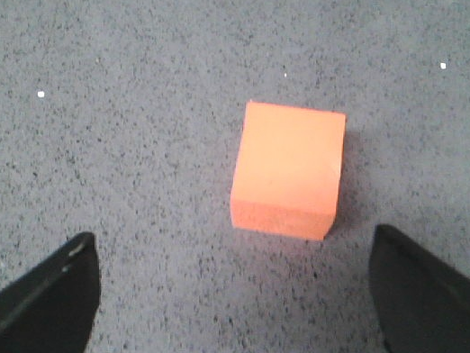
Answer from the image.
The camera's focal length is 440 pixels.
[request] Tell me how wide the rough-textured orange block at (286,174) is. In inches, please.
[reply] 2.3 inches, roughly.
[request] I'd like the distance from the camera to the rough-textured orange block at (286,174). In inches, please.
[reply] Close to 9.8 inches.
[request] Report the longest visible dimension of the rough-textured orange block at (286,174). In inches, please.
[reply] 3.2 inches or so.
